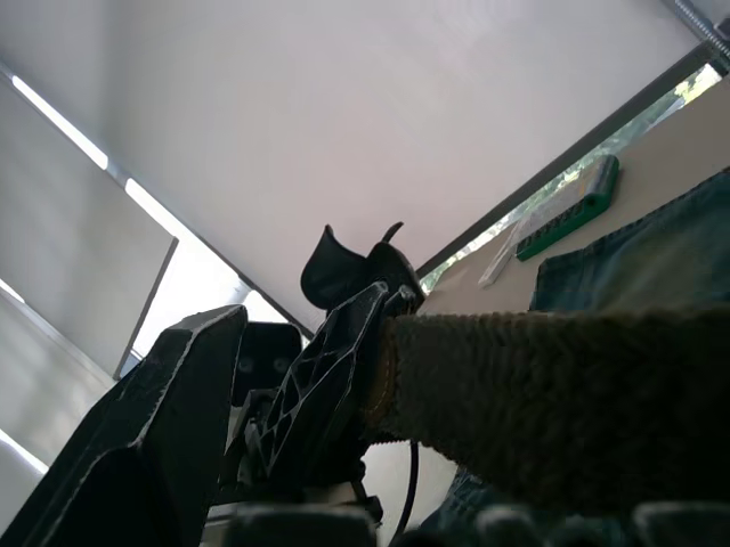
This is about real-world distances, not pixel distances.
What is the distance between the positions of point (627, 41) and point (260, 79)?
0.83m

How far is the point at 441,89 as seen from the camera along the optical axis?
0.92m

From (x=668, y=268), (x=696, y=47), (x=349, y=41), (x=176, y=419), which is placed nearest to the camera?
(x=176, y=419)

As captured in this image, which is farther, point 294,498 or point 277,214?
point 277,214

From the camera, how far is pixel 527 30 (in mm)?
777

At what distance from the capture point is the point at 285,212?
1.35 metres

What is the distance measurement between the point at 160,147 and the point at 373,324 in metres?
1.55

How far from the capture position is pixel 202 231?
1.61m

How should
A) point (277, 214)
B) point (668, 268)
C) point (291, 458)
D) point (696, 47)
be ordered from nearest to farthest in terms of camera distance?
point (291, 458)
point (668, 268)
point (696, 47)
point (277, 214)

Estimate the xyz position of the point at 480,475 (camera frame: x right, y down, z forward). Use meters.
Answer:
(0.021, 0.038, 0.083)

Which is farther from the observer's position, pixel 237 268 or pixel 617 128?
pixel 237 268

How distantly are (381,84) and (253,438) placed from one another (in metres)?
0.95

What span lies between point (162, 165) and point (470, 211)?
3.525ft

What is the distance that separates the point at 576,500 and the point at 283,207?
1334 millimetres

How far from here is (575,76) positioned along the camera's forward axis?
765 mm

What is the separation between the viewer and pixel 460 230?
41.20 inches

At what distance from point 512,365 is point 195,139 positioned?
4.791 ft

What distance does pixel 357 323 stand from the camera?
5.25 inches

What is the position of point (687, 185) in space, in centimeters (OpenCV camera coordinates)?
(29.6, -8.0, 41.1)

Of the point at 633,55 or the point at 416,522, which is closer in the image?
the point at 416,522

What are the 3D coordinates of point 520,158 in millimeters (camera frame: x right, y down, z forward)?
(303, -224, 886)

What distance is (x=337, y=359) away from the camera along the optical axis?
0.13 m

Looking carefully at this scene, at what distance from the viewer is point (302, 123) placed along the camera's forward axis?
1.15 m
